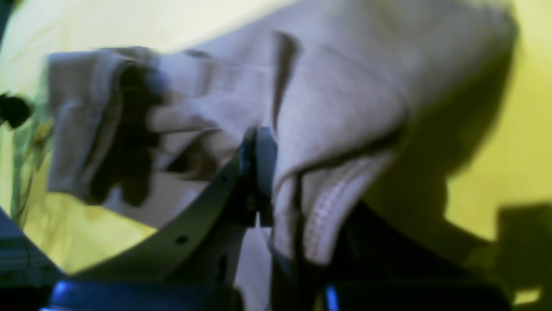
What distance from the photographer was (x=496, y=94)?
0.118m

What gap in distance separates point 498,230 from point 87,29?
475mm

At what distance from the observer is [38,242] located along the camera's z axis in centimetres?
32.8

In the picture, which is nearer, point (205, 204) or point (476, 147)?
point (205, 204)

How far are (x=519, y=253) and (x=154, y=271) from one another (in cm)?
15.8

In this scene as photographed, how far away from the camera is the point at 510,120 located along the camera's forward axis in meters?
0.119

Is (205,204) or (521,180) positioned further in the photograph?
(521,180)

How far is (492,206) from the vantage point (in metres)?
0.119

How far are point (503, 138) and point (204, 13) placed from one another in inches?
9.71

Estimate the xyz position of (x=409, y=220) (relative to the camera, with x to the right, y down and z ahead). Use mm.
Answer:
(75, 37, 134)

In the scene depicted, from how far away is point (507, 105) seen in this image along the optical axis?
12.0 centimetres

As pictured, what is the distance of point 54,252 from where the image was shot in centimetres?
30.5

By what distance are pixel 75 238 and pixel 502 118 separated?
414 millimetres

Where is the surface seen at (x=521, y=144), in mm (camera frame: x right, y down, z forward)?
(122, -5, 116)

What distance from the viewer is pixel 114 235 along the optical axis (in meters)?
0.238

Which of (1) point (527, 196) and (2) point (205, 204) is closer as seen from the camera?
(2) point (205, 204)

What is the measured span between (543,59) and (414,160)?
0.252 feet

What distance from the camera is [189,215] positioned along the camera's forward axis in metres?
0.066

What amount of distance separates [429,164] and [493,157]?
0.029 m

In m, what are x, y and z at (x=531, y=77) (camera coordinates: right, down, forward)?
(0.128, -0.039, 0.116)

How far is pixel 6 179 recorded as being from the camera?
1.286ft
